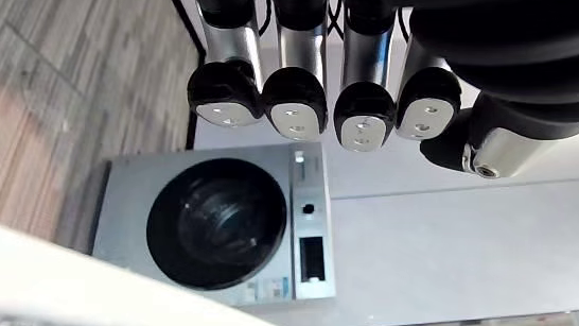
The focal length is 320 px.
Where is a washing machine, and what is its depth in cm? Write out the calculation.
Location: (229, 224)
Edge pixels: (95, 236), (329, 220)
Size in pixels = √((329 - 95)² + (236 - 220)²) = 235 px
Physical size ≈ 73.1 cm
Depth = focal length × physical size / size in pixels = 320 × 73.1 / 235 = 99.5 cm
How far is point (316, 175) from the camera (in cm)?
107.3
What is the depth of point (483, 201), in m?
1.629
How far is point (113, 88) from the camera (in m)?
1.216
